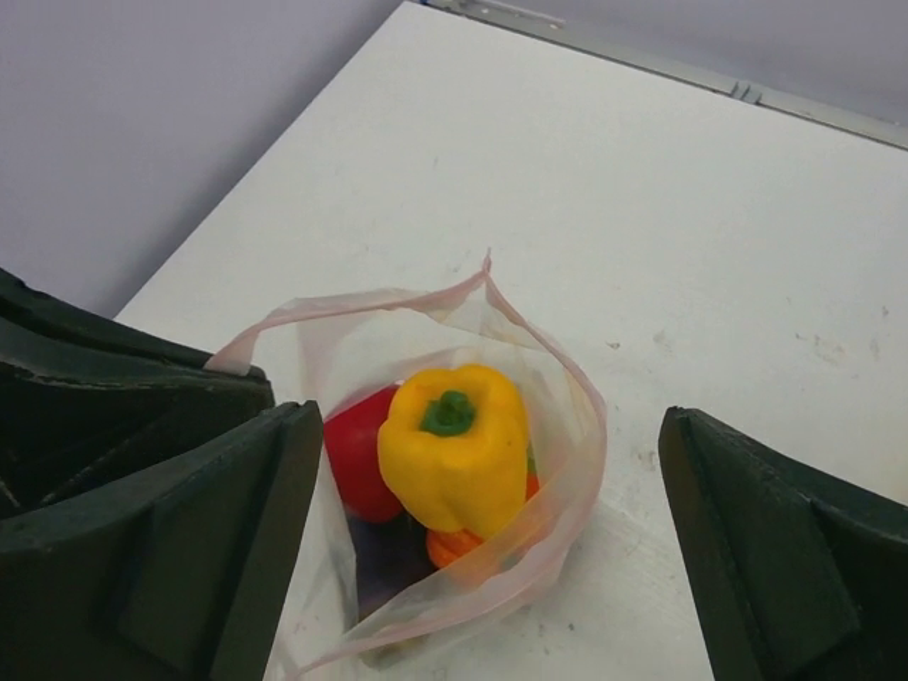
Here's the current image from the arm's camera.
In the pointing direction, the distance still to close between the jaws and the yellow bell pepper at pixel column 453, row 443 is 0.063 m.
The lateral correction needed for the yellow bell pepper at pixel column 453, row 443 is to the left.
